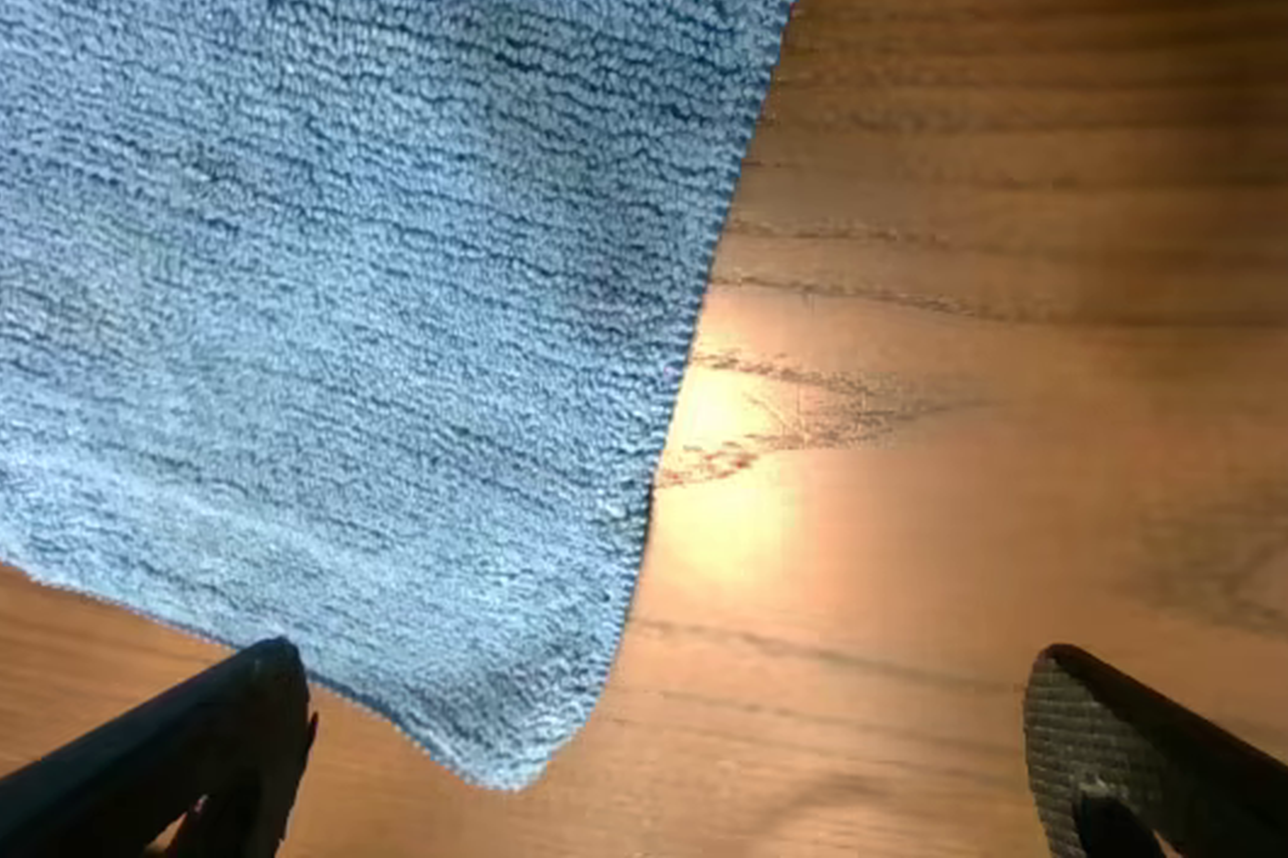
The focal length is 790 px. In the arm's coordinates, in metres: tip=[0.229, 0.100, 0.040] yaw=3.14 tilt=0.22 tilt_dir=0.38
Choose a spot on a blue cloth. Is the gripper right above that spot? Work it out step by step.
Blue cloth: pixel (304, 217)
Going straight down, the gripper lands at: (719, 462)
Error right in the picture ≈ -0.073 m
Error up in the picture ≈ 0.041 m
Picture right, in the arm's axes = (cos(yaw), sin(yaw)) = (cos(3.14), sin(3.14)) = (-1.000, 0.002)
Picture up, in the arm's axes = (-sin(yaw), cos(yaw)) = (-0.002, -1.000)
Move = error right * picture right + error up * picture up = -0.073 * (-1.000, 0.002) + 0.041 * (-0.002, -1.000) = (0.073, -0.041) m
New position = tip + move = (0.229, 0.100) + (0.073, -0.041) = (0.302, 0.059) m
Length of the move = sqrt(0.073^2 + (-0.041)^2) = 0.084 m
Lined up (within 0.02 m)? 0.084 >= 0.02, so no
